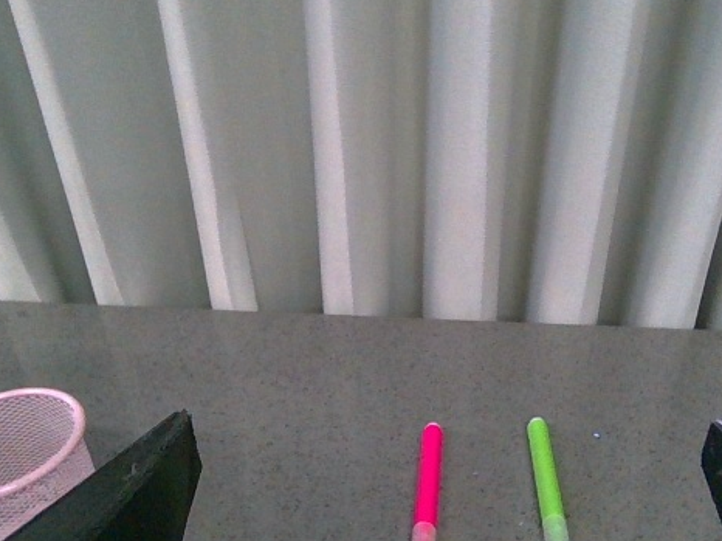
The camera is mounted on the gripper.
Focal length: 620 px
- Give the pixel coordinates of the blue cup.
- This photo doesn't show any blue cup.
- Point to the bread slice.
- This photo doesn't show any bread slice.
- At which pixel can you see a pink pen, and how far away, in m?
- column 425, row 496, 0.42 m
